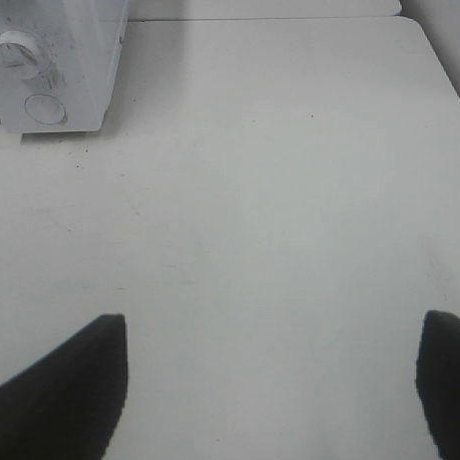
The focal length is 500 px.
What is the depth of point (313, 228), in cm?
45.3
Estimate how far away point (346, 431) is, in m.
0.338
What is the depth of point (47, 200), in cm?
46.8
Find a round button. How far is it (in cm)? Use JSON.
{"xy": [45, 109], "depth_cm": 48.1}
